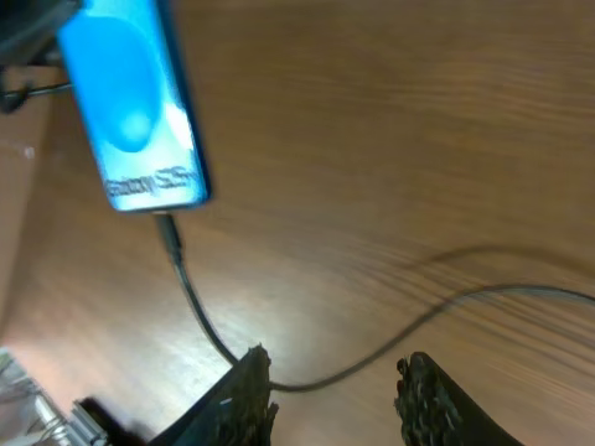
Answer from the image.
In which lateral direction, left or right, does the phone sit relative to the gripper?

Left.

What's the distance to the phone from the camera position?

16.5cm.

